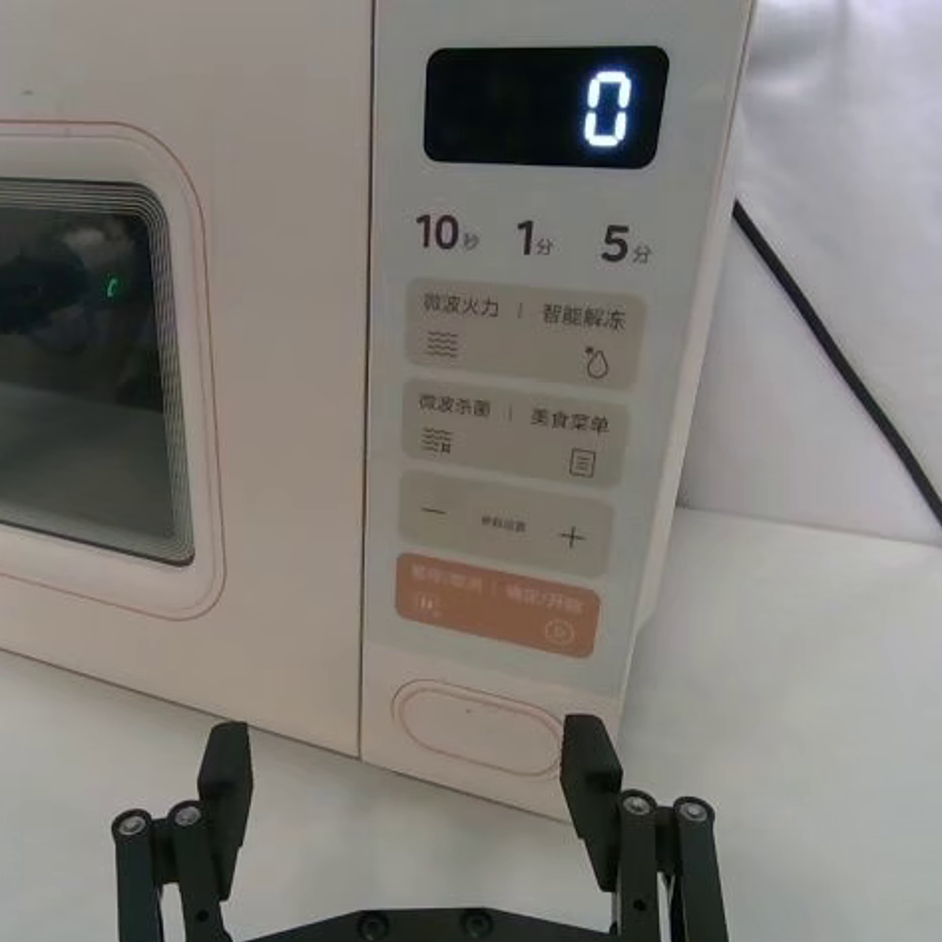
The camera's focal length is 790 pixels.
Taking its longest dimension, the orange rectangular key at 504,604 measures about 5.8 cm.
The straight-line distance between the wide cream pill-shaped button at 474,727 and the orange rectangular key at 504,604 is 4.8 cm.
